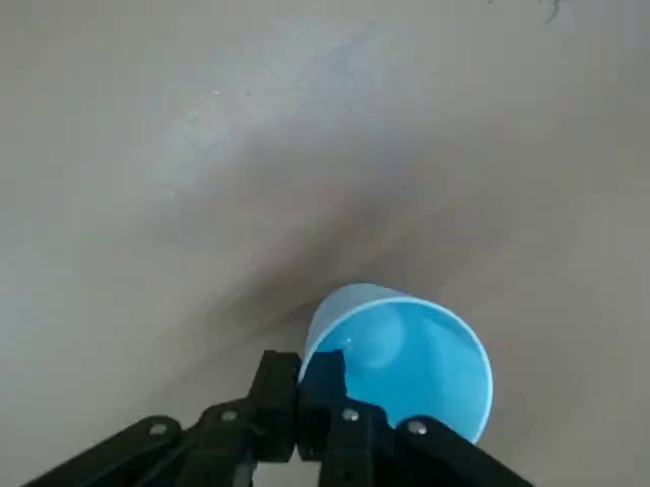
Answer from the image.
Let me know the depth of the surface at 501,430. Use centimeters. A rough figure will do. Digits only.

28

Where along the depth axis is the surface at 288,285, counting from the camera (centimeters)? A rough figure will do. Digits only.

24

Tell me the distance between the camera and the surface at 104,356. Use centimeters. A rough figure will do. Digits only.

24

